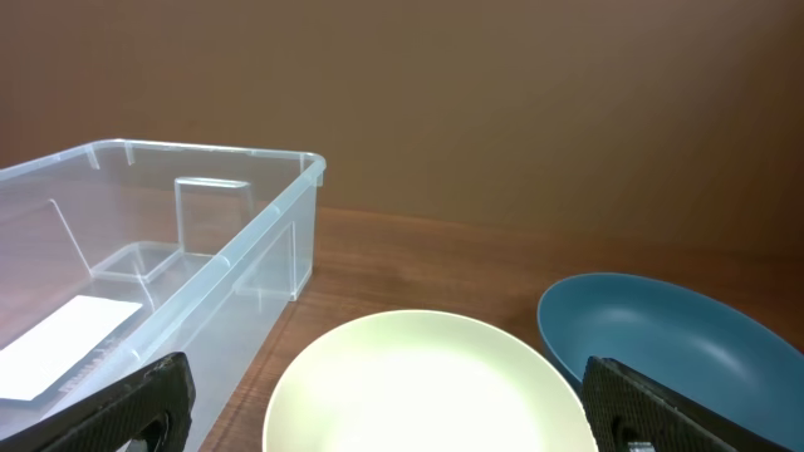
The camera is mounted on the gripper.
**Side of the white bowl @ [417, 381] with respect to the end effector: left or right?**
right

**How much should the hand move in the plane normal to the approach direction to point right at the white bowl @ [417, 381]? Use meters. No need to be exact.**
0.01 right; 0.18 down

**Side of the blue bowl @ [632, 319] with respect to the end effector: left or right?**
right

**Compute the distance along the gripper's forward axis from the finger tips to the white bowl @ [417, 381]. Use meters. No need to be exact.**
0.18

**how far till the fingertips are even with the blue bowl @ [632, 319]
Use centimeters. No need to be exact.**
26

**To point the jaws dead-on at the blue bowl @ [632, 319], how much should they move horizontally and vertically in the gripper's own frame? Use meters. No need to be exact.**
0.23 right; 0.19 down

